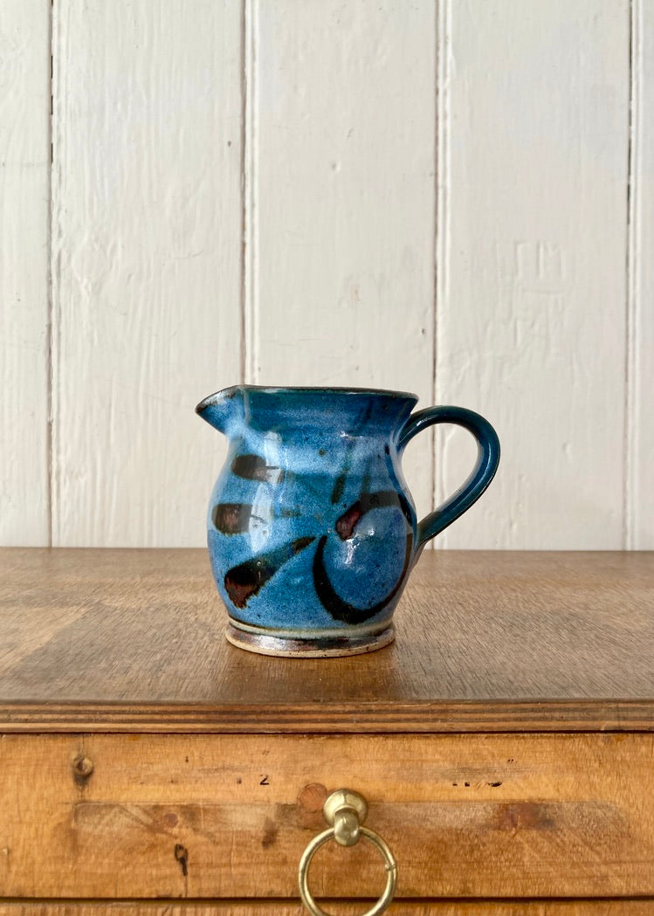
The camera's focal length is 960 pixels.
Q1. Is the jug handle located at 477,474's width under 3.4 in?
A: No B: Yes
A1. B

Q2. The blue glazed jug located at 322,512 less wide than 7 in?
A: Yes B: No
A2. A

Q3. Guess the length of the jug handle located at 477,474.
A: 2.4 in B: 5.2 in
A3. A

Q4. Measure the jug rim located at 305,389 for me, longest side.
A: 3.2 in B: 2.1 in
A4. A

